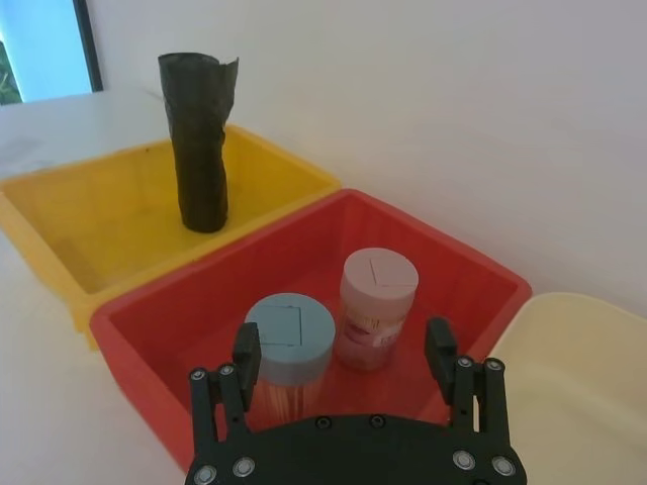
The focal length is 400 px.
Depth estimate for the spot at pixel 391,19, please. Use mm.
317 millimeters
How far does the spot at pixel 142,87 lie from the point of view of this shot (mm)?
676 millimeters
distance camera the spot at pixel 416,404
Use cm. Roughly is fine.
26 centimeters
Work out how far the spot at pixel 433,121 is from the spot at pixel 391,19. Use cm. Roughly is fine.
9 centimeters
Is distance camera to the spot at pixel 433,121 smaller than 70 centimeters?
yes
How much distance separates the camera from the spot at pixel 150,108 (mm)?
603 millimeters
